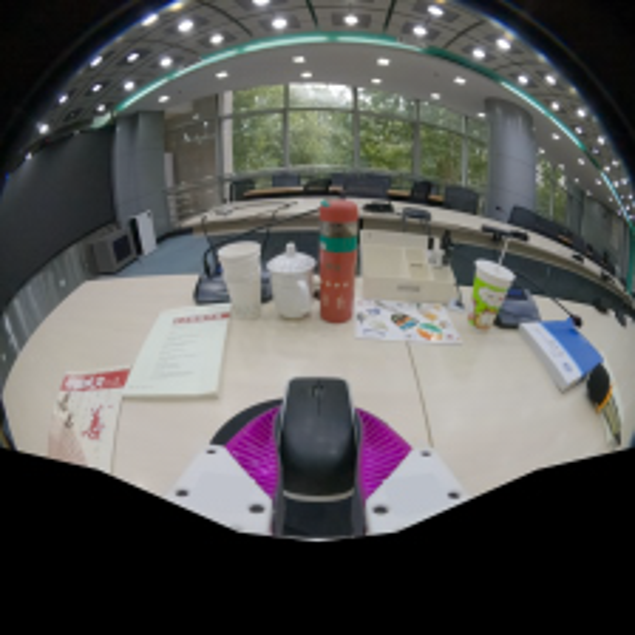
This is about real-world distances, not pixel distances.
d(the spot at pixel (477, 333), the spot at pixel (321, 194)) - 2.40 m
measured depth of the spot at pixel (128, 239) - 2.98 m
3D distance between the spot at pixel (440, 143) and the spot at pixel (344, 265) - 5.42 m
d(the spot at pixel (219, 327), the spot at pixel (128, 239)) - 4.04 m
